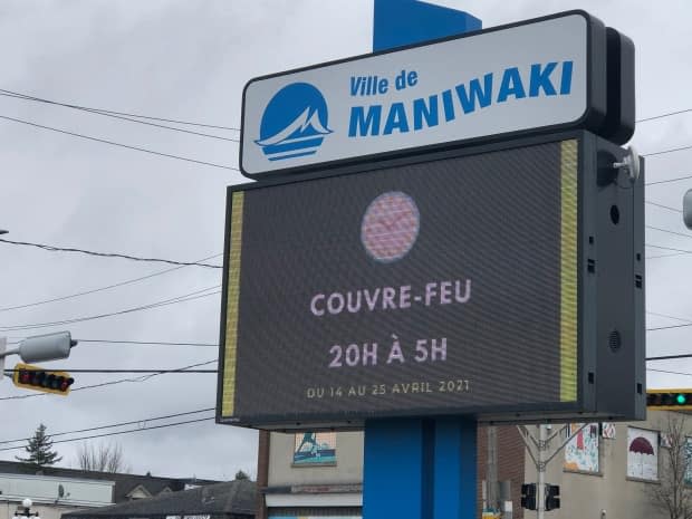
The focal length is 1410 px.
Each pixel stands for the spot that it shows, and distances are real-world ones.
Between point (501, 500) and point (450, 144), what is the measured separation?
1980cm

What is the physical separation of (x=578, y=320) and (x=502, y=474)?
27196 millimetres

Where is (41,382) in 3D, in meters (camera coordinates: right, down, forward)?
(-6.83, 2.76, 31.56)

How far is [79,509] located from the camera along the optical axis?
67438mm

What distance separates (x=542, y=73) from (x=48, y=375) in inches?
800

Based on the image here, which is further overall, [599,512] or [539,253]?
[599,512]

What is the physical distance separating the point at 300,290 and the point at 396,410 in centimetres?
177

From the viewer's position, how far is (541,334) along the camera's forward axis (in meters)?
12.7

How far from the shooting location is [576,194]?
42.4 feet

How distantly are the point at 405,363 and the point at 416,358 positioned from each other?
135 mm

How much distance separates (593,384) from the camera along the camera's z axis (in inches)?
495

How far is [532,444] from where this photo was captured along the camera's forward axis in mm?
39594

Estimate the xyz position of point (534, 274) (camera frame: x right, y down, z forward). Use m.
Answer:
(1.73, 0.13, 12.96)

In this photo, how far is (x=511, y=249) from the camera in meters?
13.2

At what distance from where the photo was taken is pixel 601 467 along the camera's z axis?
43.4 meters

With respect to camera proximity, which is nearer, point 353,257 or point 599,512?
point 353,257

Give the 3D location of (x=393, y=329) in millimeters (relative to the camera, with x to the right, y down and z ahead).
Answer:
(464, 687, 13734)

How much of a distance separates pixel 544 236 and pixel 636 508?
33569 millimetres

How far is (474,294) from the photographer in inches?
523

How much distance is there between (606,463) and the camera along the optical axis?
4362 cm
